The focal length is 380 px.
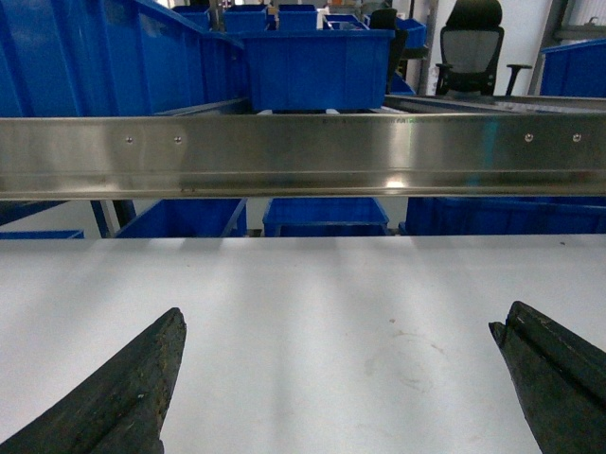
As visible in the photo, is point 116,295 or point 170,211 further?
point 170,211

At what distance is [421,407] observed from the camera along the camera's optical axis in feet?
1.03

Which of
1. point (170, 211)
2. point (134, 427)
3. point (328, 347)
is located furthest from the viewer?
point (170, 211)

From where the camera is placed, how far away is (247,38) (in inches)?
33.46

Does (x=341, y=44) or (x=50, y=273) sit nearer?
(x=50, y=273)

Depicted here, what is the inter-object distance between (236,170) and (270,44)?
0.54m

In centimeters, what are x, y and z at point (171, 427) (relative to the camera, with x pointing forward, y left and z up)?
(29.9, 11.1, -15.0)

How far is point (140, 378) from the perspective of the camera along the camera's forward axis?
0.08 metres

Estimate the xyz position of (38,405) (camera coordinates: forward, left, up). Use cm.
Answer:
(31.9, 23.0, -14.2)

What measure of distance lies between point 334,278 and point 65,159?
350 millimetres

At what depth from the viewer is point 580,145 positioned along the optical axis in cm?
46.0

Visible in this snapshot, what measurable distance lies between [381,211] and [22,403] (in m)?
1.20

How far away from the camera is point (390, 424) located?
0.30 meters

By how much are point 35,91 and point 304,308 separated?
39.4 centimetres

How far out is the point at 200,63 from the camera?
807 mm

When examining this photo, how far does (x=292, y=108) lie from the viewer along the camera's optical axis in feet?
3.04

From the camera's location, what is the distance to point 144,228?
1.34 m
